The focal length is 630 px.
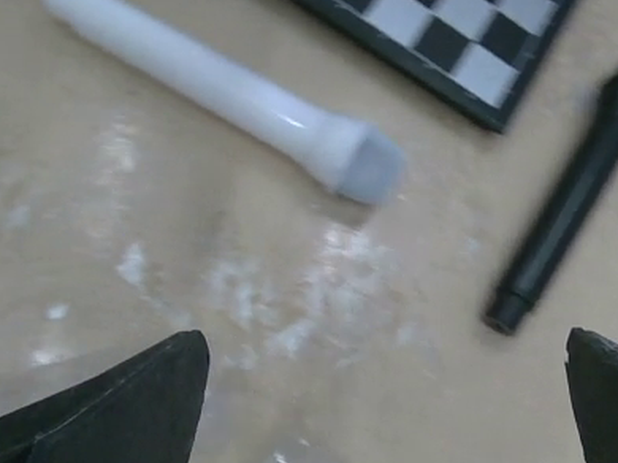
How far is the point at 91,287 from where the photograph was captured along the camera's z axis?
372 mm

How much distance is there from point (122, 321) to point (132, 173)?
0.089m

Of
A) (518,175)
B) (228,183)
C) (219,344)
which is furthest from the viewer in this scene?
(518,175)

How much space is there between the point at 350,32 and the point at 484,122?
0.108 metres

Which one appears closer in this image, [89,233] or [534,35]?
[89,233]

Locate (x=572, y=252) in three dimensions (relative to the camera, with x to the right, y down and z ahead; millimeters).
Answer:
(186, 15, 422)

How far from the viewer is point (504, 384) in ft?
1.274

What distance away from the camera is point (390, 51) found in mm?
422

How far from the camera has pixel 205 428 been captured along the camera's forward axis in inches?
14.07

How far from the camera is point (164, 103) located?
16.14 inches

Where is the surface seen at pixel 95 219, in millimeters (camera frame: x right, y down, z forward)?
(-123, -6, 384)

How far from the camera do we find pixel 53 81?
40.4 cm

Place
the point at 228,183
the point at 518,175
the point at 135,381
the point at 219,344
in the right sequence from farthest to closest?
the point at 518,175 > the point at 228,183 > the point at 219,344 > the point at 135,381

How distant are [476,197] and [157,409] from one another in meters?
0.339

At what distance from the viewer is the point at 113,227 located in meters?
0.384

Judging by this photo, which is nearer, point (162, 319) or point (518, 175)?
point (162, 319)

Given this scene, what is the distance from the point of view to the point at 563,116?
452 millimetres

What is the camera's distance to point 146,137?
1.320 ft

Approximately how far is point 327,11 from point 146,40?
11.7 centimetres

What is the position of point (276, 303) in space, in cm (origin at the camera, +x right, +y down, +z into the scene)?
(-1.9, 4.4, 38.3)

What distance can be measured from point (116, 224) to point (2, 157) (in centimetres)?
7.4

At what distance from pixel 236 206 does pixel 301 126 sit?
6.5 centimetres

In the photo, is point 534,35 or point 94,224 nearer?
point 94,224
